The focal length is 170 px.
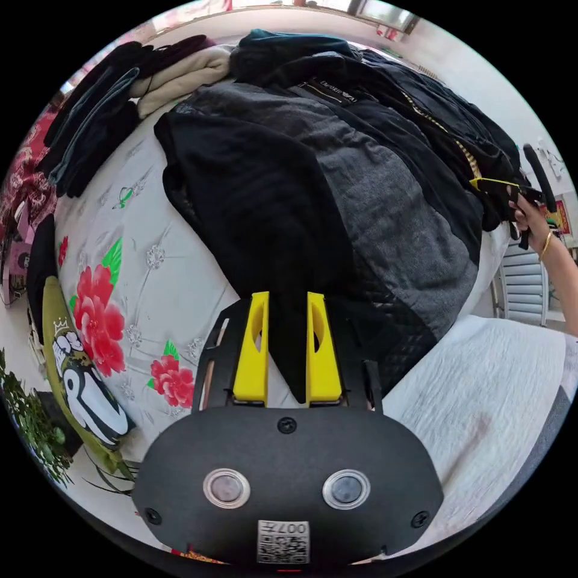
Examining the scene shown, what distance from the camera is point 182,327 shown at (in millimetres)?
181

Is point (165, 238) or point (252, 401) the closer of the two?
point (252, 401)

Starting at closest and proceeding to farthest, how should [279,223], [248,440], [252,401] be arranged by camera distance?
[248,440] < [252,401] < [279,223]

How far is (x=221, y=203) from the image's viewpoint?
17.2cm

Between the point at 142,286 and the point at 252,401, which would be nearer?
the point at 252,401

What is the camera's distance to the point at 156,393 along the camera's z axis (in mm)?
176

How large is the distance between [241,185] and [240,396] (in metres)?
0.205

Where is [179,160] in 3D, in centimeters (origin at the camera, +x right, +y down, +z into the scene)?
(-16.2, -18.9, 16.2)

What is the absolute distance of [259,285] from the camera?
0.175 metres

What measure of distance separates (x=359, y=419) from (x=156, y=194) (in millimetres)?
329

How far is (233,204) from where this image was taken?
17.0 cm

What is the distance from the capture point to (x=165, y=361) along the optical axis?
0.587ft

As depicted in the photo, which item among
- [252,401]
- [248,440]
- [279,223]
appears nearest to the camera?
[248,440]

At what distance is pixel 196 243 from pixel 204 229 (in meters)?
0.022

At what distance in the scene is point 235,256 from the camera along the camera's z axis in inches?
6.94

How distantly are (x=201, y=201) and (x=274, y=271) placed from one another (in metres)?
0.130

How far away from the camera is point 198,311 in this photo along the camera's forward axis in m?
0.182

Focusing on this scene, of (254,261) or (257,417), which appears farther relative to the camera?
(254,261)

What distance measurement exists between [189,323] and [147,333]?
7.9 cm

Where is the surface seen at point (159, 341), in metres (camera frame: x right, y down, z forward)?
(-0.181, 0.065, 0.179)

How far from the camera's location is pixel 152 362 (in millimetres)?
177

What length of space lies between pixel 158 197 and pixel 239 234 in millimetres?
162

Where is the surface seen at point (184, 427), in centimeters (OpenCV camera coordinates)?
(-3.8, 4.7, 3.9)
